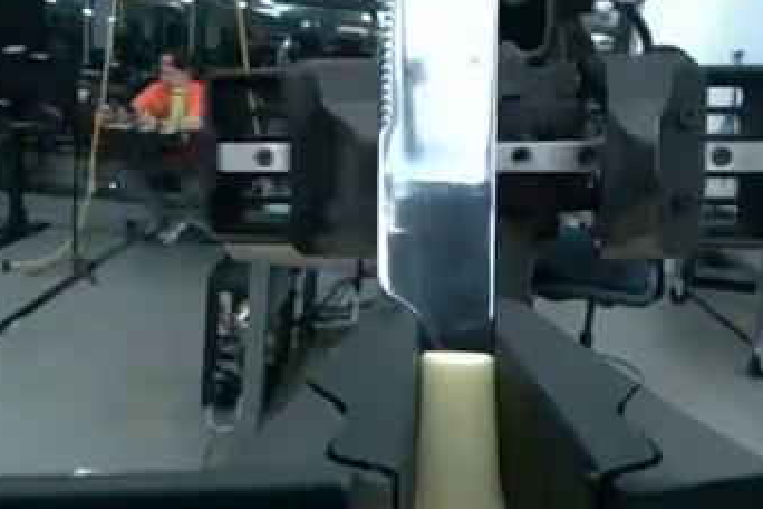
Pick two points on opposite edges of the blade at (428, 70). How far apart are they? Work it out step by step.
Actual span ≈ 1.6 cm
Edge pixels: (383, 70), (493, 72)
Apparent span = √((493 - 383)² + (72 - 70)²) = 110 px
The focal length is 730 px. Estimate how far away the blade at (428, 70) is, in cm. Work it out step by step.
Depth = focal length · actual span / apparent span = 730 · 1.6 / 110 = 10.6 cm
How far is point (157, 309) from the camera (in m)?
3.527
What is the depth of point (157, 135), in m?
4.241
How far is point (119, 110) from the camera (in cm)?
424.3
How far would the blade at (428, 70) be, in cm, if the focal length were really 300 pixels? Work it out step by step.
Depth = focal length · actual span / apparent span = 300 · 1.6 / 110 = 4.4 cm
